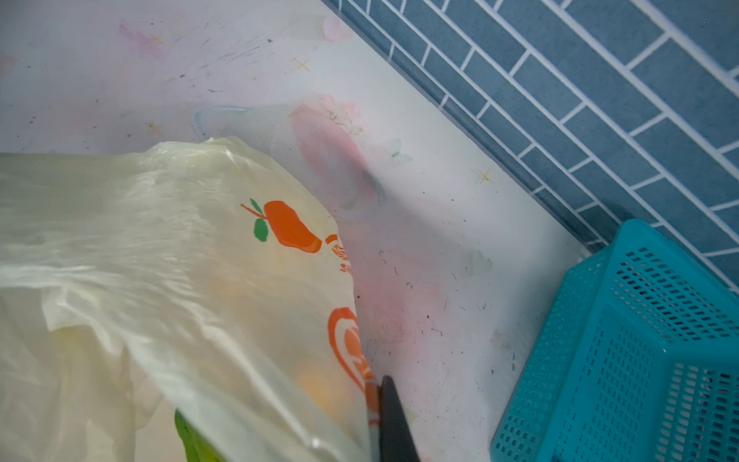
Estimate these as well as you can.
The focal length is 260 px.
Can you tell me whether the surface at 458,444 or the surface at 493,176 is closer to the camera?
The surface at 458,444
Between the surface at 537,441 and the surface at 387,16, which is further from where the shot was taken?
The surface at 387,16
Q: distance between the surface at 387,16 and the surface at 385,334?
46.7cm
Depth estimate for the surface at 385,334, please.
32.8cm
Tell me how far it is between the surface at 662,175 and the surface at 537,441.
33.1cm
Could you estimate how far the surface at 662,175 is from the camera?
32.1cm
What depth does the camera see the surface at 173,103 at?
35.5cm
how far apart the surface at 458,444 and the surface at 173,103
55.4cm
